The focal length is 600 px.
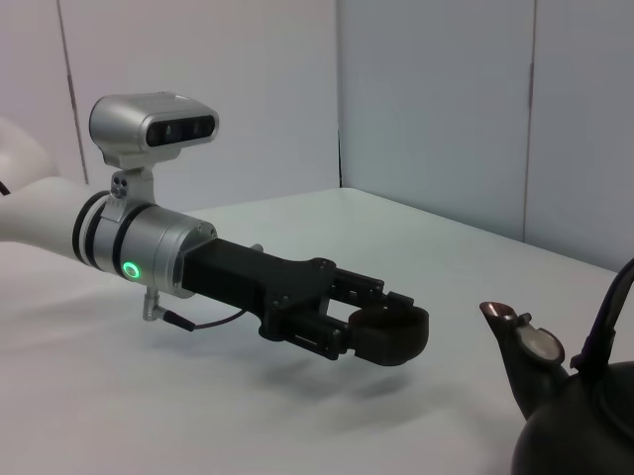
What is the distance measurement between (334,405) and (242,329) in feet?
0.457

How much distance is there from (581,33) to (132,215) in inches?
17.95

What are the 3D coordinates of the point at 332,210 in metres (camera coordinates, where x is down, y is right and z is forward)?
(-0.042, 0.013, 0.869)

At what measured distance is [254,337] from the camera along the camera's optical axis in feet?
1.589

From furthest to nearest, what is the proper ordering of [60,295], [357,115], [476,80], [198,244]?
[357,115] > [476,80] > [60,295] > [198,244]

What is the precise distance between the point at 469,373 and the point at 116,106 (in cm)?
29.2

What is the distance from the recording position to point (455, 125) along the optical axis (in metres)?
0.758

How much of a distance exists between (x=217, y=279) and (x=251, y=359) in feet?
0.306

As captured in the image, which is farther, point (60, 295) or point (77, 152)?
point (77, 152)

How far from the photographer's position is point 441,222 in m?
0.786

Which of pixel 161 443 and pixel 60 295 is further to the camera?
pixel 60 295

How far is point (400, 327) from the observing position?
353mm

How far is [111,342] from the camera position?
1.590ft

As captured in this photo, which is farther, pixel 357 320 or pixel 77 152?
pixel 77 152

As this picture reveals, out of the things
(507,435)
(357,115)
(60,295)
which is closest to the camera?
(507,435)

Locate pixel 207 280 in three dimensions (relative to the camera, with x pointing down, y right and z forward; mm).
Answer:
(27, -75, 388)

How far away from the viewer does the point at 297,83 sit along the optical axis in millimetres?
913

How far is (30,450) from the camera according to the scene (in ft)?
1.160

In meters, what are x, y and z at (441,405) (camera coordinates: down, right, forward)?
(0.106, 0.075, 0.385)

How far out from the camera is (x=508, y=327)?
0.852 ft

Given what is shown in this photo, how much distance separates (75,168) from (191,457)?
1.824ft

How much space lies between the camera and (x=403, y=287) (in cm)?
57.6

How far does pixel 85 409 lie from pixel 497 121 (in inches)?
20.83
